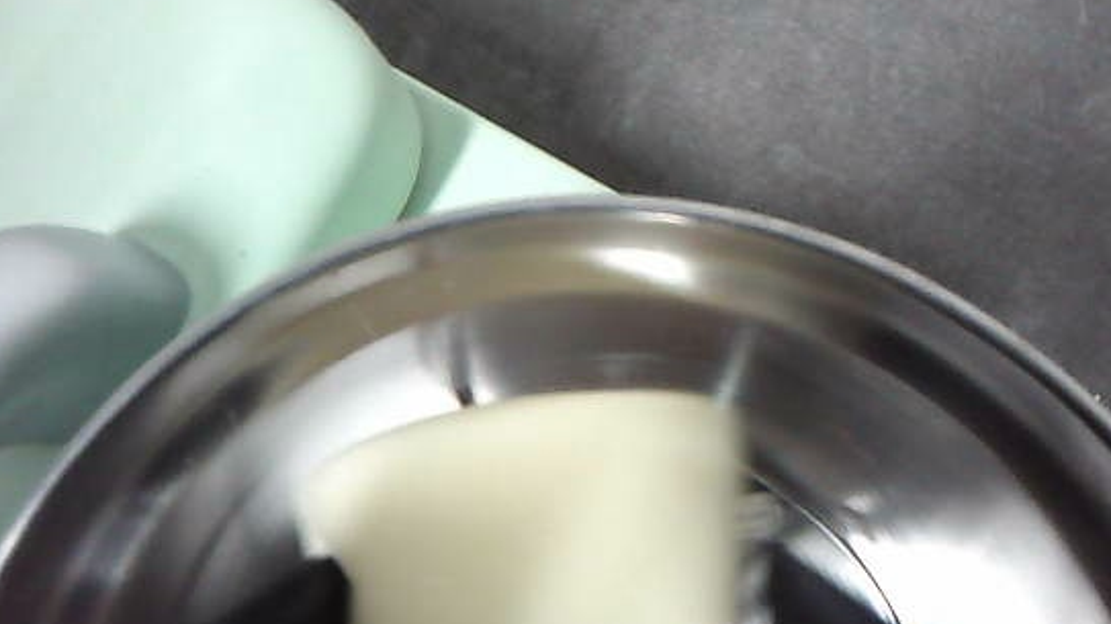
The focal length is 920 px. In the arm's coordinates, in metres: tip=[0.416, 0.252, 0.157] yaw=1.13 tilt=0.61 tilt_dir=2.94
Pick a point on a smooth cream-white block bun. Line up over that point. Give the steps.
Smooth cream-white block bun: at (528, 547)
Spot straight below the gripper: (561, 578)
Offset right in the picture ≈ -0.004 m
Offset up in the picture ≈ 0.005 m
Picture right, in the arm's axes = (cos(yaw), sin(yaw)) = (cos(1.13), sin(1.13)) = (0.427, 0.904)
Picture up, in the arm's axes = (-sin(yaw), cos(yaw)) = (-0.904, 0.427)
Move = offset right · picture right + offset up · picture up = -0.004 · (0.427, 0.904) + 0.005 · (-0.904, 0.427) = (-0.006, -0.001) m
Goal = tip + move = (0.416, 0.252) + (-0.006, -0.001) = (0.410, 0.251) m
Length of the move = √((-0.006)² + (-0.001)²) = 0.006 m
Lined up already (within 0.02 m)? 0.006 < 0.02, so yes
